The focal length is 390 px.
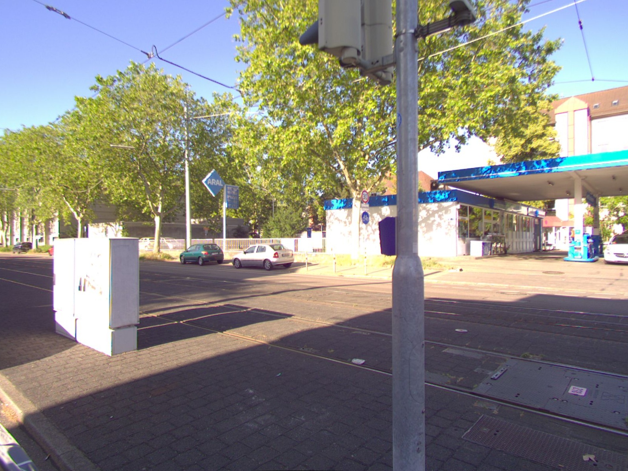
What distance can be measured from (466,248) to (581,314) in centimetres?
1767

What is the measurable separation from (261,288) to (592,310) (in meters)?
7.79

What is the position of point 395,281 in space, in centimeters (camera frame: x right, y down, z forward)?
(322, 176, 1563)

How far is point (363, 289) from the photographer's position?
11385 mm

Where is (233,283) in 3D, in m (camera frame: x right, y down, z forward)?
(-2.61, 1.53, 12.60)

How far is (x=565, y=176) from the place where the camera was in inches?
867

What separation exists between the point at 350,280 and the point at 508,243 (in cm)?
2184

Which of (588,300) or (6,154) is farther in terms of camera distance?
(6,154)

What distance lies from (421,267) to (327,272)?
4505 mm

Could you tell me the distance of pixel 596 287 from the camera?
12.6 metres

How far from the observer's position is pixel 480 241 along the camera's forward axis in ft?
77.9

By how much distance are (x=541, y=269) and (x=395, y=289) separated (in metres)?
9.63

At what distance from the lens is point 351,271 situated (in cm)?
1924

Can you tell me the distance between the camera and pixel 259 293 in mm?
10350

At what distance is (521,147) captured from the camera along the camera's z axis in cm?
5085

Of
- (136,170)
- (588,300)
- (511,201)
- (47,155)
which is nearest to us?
(588,300)

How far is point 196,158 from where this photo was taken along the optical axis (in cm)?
3876

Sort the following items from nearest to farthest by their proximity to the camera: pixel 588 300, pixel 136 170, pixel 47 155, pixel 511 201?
pixel 588 300, pixel 511 201, pixel 136 170, pixel 47 155

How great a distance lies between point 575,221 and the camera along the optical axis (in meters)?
47.7

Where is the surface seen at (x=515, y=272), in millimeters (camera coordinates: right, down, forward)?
(8547, 1527, 16912)

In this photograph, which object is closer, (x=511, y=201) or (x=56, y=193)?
(x=511, y=201)

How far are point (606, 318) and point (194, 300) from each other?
805 centimetres

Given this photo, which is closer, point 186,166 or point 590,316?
point 590,316
